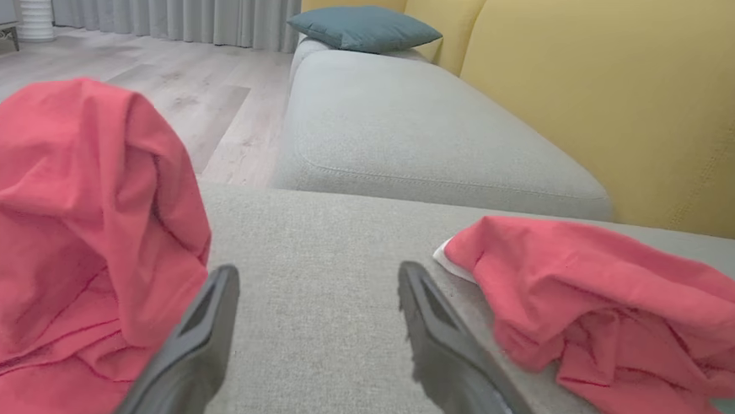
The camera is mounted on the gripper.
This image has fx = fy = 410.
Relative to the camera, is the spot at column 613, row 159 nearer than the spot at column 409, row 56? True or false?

true

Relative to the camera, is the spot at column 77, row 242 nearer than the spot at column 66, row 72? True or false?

true

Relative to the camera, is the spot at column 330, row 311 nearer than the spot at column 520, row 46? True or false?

true

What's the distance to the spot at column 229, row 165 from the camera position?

1.34 m

